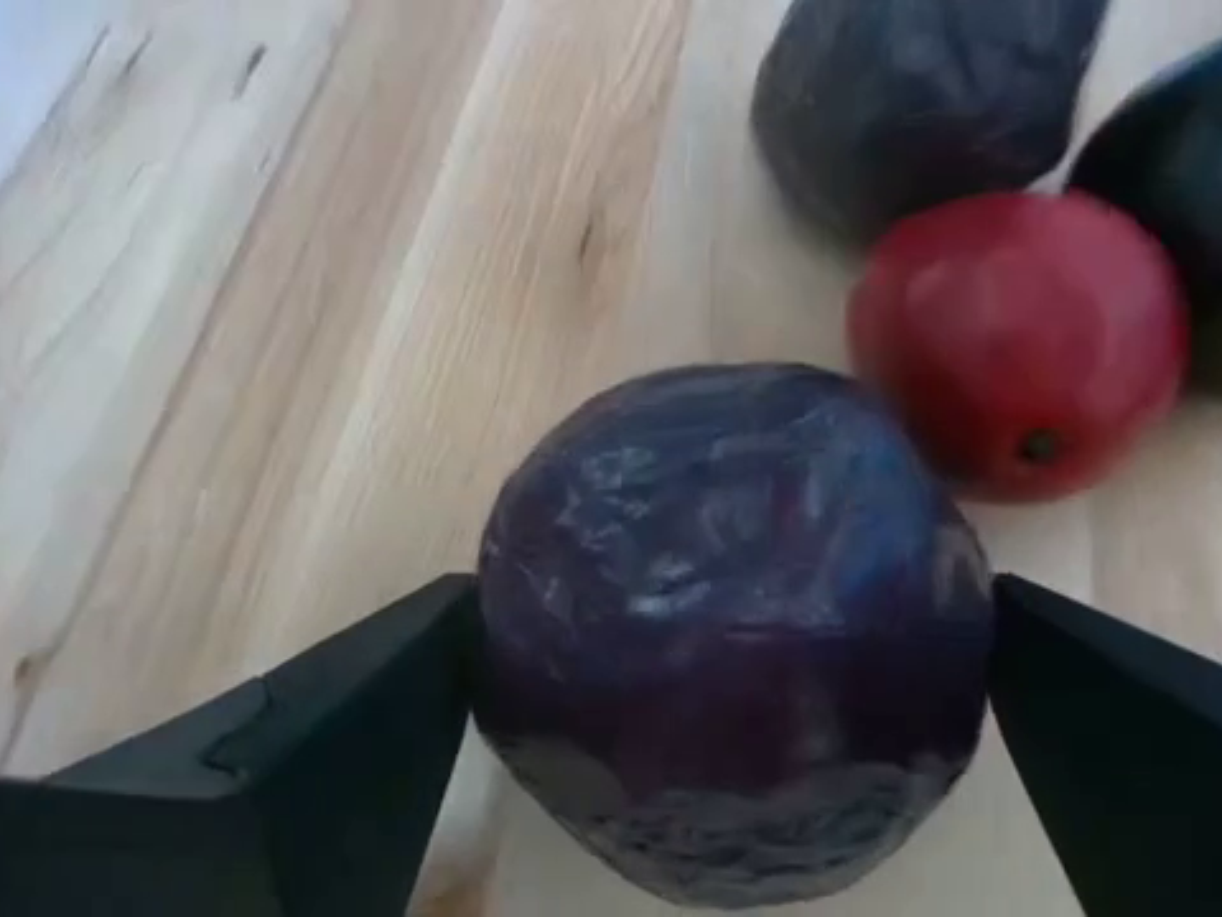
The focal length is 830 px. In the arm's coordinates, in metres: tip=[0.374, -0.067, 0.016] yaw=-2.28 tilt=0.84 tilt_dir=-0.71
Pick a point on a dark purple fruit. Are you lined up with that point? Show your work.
Dark purple fruit: at (726, 510)
Going straight down, the gripper lands at: (743, 610)
Gap right in the image ≈ -0.004 m
Gap up in the image ≈ 0.000 m
Image right, in the arm's axes = (cos(yaw), sin(yaw)) = (cos(-2.28), sin(-2.28)) = (-0.651, -0.759)
Image up, in the arm's axes = (-sin(yaw), cos(yaw)) = (0.759, -0.651)
Move = gap right × image right + gap up × image up = -0.004 × (-0.651, -0.759) + 0.000 × (0.759, -0.651) = (0.003, 0.003) m
Goal = tip + move = (0.374, -0.067) + (0.003, 0.003) = (0.377, -0.064) m
Length of the move = √(0.003² + 0.003²) = 0.004 m
Lined up (within 0.02 m)? 0.004 < 0.02, so yes
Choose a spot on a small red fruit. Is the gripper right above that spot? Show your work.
Small red fruit: at (1022, 332)
Going straight down, the gripper lands at: (743, 610)
Gap right in the image ≈ 0.037 m
Gap up in the image ≈ 0.033 m
Image right, in the arm's axes = (cos(yaw), sin(yaw)) = (cos(-2.28), sin(-2.28)) = (-0.651, -0.759)
Image up, in the arm's axes = (-sin(yaw), cos(yaw)) = (0.759, -0.651)
Move = gap right × image right + gap up × image up = 0.037 × (-0.651, -0.759) + 0.033 × (0.759, -0.651) = (0.001, -0.050) m
Goal = tip + move = (0.374, -0.067) + (0.001, -0.050) = (0.375, -0.117) m
Length of the move = √(0.001² + (-0.050)²) = 0.050 m
Lined up (within 0.02 m)? 0.050 ≥ 0.02, so no
